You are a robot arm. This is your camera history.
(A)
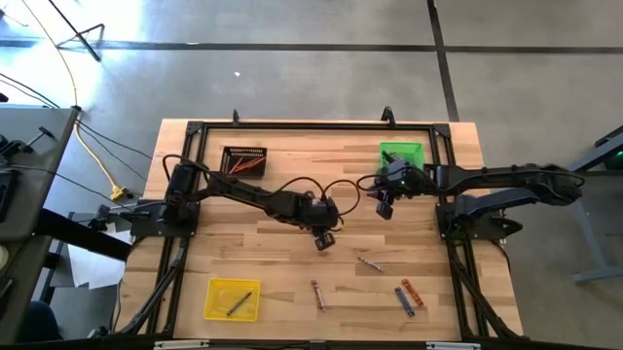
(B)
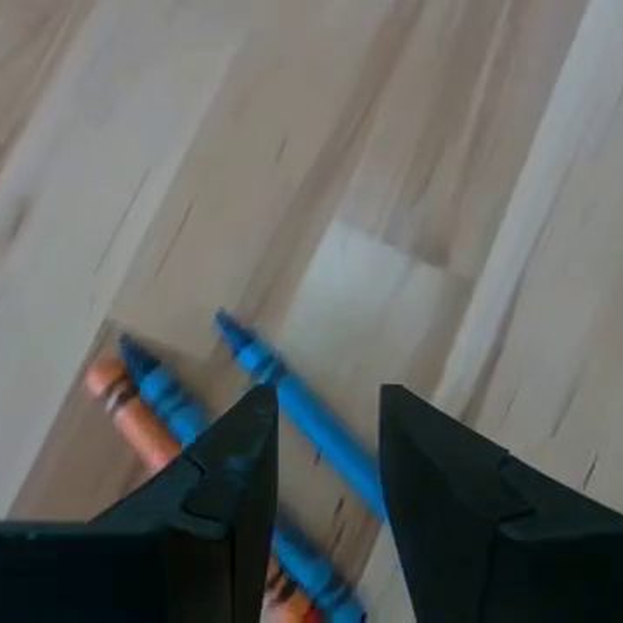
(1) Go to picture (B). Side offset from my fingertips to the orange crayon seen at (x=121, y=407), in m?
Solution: Left by 0.051 metres
